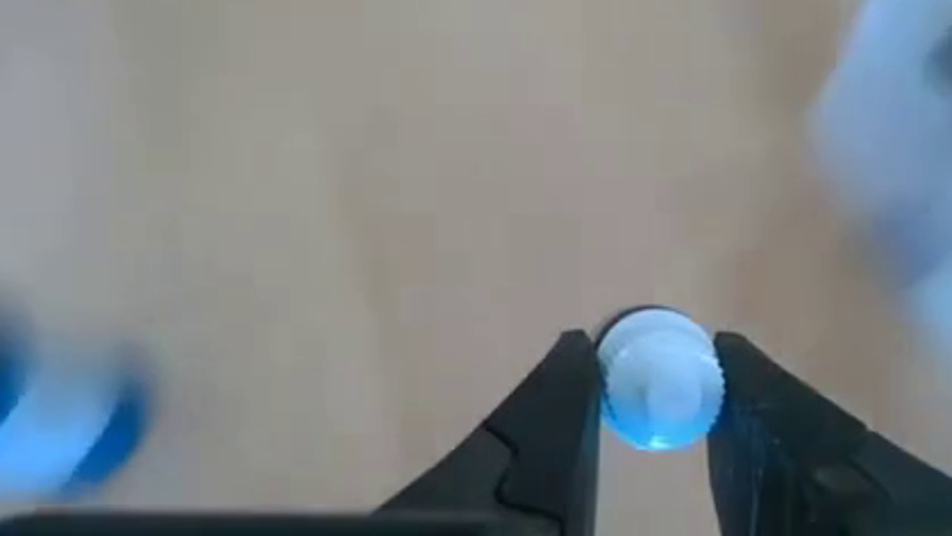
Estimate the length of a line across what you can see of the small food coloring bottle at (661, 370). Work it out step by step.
Actual size ≈ 1.8 cm
Edge pixels: (661, 310), (661, 450)
Size in the image = 450 - 310 = 140 px
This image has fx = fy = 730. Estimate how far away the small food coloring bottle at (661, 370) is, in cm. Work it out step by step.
Depth = focal length × actual size / size in the image = 730 × 1.8 / 140 = 9.4 cm
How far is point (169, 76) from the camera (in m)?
0.214
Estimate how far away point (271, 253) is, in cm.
20.2
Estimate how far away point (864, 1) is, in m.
0.262
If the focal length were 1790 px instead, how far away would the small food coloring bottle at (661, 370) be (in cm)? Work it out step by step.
Depth = focal length × actual size / size in the image = 1790 × 1.8 / 140 = 23.0 cm
